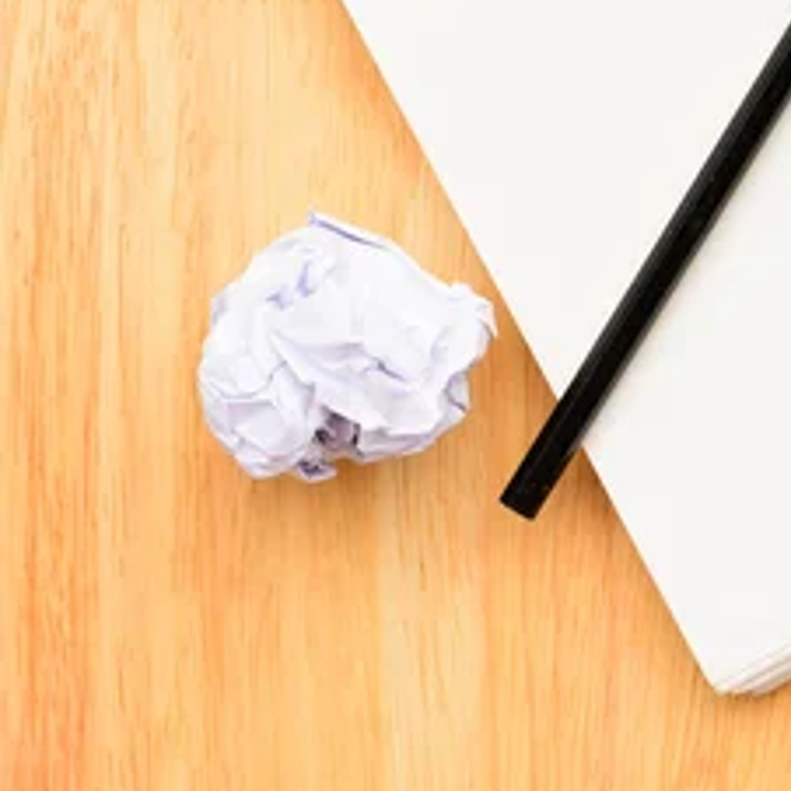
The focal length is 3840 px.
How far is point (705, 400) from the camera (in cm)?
69.8
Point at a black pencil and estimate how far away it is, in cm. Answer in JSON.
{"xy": [747, 134], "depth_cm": 69.6}
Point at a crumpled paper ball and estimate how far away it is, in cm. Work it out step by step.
Position in the image: (337, 355)
Edge pixels: (201, 393), (488, 309)
Size in the image = sqrt((488 - 201)^2 + (393 - 309)^2) = 299 px
True size: about 5.3 cm
Depth = focal length * true size / size in the image = 3840 * 5.3 / 299 = 68.1 cm
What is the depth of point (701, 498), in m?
0.696
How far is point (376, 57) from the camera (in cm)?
70.0
